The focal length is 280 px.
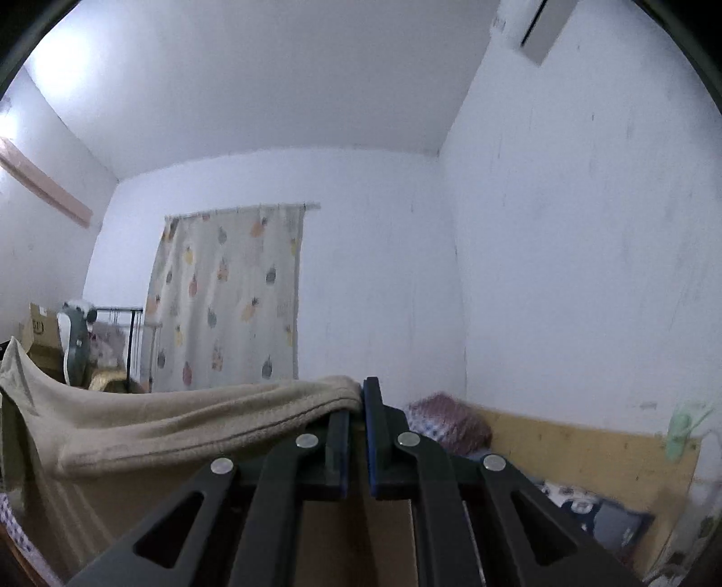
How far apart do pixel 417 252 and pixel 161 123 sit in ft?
7.52

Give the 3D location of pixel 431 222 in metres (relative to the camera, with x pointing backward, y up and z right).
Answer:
(-1.897, 0.652, 0.550)

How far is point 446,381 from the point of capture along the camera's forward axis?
1.67 meters

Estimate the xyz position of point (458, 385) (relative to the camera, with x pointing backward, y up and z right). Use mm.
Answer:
(-1661, -467, 660)

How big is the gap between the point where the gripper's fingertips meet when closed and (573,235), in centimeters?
105.7

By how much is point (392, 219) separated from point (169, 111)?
1.96 m

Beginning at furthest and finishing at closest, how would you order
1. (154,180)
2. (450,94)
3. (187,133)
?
(154,180) → (187,133) → (450,94)

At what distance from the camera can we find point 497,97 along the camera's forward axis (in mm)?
1049

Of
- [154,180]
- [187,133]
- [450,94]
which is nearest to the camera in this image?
[450,94]

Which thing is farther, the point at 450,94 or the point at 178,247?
the point at 178,247

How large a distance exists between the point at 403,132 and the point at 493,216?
1.08 meters

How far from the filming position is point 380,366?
1667 mm

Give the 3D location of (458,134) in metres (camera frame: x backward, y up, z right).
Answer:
(-1.635, 1.306, 0.751)

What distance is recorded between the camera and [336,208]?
187.2 centimetres

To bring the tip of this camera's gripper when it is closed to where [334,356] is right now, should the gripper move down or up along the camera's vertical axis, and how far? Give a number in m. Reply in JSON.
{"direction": "down", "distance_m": 0.227}

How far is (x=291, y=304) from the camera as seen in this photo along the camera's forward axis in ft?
5.61

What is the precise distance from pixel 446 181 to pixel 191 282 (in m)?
2.06

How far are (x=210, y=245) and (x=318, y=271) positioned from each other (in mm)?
831

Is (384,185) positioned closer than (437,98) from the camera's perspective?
No

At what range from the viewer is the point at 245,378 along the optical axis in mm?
1594

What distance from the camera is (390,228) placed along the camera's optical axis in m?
1.86

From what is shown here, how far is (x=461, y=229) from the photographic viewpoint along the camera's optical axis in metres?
1.75

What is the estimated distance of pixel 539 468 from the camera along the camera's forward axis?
0.76m

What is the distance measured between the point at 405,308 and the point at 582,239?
1.17 meters

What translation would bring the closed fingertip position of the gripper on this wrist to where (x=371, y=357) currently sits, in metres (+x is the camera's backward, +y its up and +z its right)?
(-1.546, -0.235, 0.094)

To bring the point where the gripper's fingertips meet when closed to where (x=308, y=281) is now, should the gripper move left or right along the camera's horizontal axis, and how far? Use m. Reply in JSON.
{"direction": "left", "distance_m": 0.300}

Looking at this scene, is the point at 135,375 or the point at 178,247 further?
the point at 178,247
